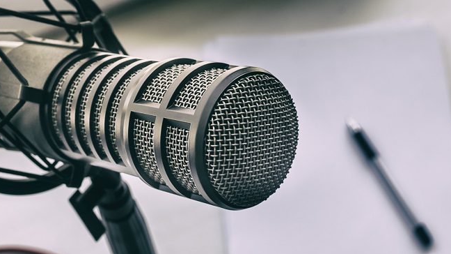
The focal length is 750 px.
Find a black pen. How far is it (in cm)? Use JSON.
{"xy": [388, 181], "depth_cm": 61.3}
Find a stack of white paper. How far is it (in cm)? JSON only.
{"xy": [344, 202], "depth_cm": 61.1}
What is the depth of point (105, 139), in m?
0.380
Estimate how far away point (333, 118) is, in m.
0.653
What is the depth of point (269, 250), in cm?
59.2
